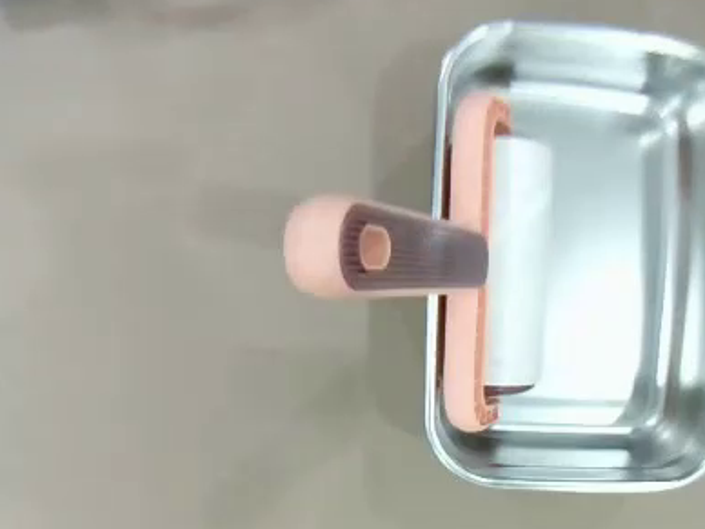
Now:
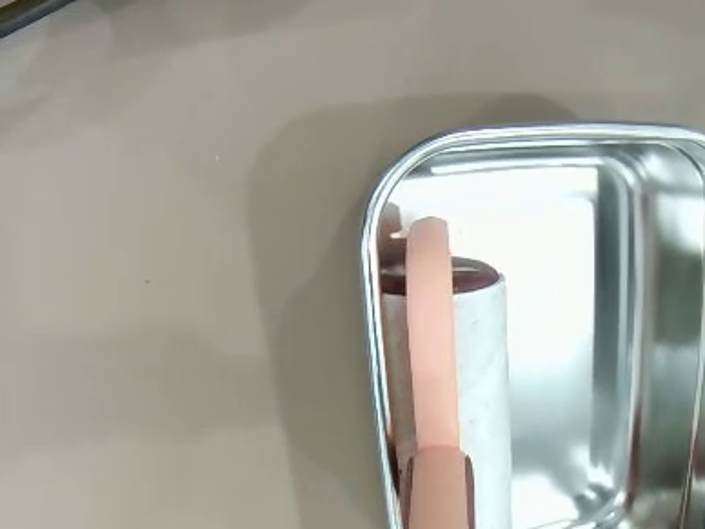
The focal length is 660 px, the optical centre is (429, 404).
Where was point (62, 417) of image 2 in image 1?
[200, 231]
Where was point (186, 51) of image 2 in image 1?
out of view
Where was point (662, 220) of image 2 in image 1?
[693, 156]
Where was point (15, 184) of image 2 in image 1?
[213, 61]
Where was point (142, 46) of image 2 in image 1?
out of view
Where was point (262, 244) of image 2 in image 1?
[379, 129]
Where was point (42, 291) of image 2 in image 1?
[213, 135]
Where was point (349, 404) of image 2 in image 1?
hidden
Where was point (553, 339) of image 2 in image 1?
[601, 248]
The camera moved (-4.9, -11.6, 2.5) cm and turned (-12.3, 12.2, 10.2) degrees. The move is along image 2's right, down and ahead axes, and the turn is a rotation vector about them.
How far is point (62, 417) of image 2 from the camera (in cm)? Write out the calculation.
Same point in image 1: (200, 231)
Lens distortion: too large to triangulate
Depth ≈ 21.1 cm
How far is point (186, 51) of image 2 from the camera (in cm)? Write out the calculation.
Same point in image 1: out of view, so can't triangulate
Depth ≈ 18.0 cm
